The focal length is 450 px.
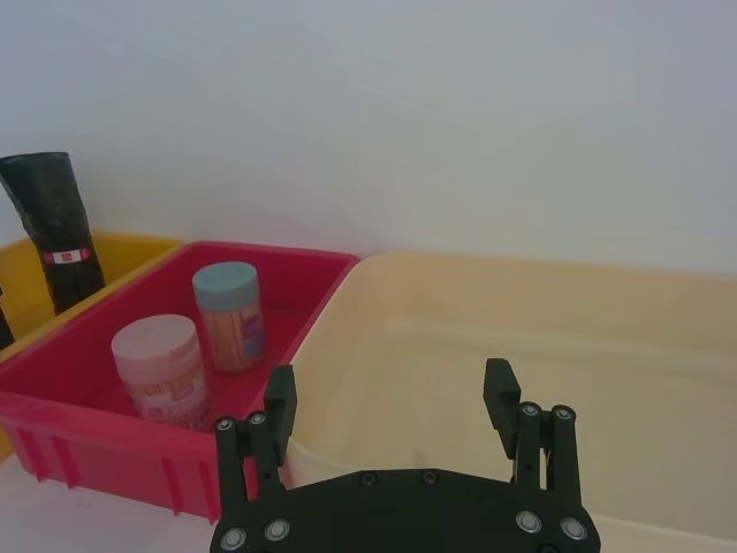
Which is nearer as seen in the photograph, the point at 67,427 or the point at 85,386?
the point at 67,427

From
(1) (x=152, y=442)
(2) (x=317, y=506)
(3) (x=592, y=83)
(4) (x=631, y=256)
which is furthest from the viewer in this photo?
(4) (x=631, y=256)

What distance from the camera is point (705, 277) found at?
34.8 centimetres

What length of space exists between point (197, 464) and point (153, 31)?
1.198 ft

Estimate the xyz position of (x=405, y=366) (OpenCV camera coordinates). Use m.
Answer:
(0.029, 0.074, 0.371)

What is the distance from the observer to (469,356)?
37.9 cm

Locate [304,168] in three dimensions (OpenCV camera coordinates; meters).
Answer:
(-0.060, -0.097, 0.410)

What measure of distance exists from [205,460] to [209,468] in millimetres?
11

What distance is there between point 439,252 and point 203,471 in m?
0.247

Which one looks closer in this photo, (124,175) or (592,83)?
(592,83)

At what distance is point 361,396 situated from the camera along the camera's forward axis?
342mm

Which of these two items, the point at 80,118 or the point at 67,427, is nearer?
the point at 67,427

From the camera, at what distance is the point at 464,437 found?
308 mm

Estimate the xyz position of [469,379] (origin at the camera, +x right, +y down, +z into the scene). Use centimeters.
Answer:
(7.8, 8.1, 35.6)

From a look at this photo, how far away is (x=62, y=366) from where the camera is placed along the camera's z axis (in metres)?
0.301

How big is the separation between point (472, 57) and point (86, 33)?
1.124ft

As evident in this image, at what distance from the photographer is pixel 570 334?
1.269 feet

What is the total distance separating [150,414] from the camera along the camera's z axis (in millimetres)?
273

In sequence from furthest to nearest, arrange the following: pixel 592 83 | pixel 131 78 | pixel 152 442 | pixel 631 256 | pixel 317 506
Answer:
pixel 131 78
pixel 631 256
pixel 592 83
pixel 152 442
pixel 317 506

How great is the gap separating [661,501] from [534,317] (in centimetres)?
16.5

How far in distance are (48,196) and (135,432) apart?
24.6 cm

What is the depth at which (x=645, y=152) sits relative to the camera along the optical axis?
0.328 meters

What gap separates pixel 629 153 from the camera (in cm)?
33.1
